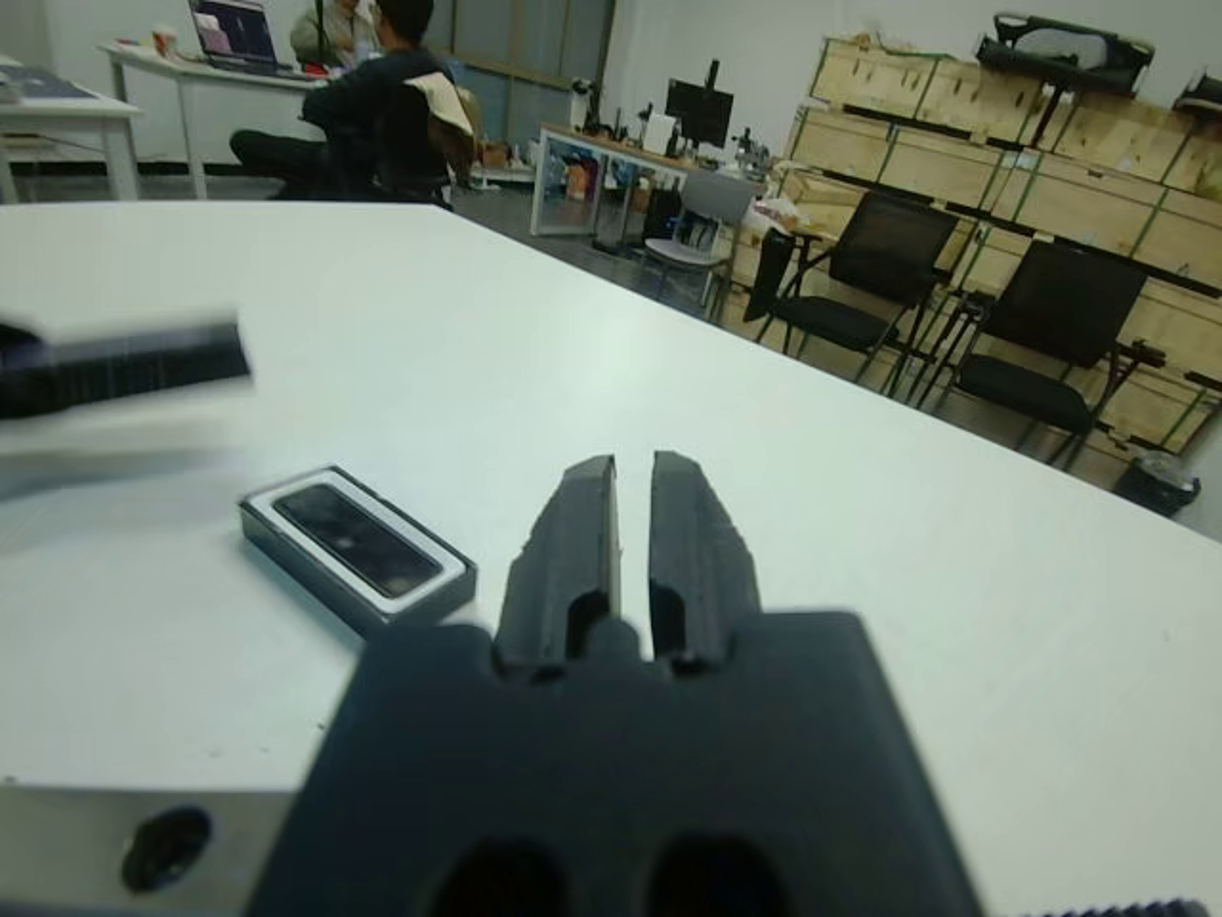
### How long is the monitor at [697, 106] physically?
1.3 feet

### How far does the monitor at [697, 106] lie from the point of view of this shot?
11.2 feet

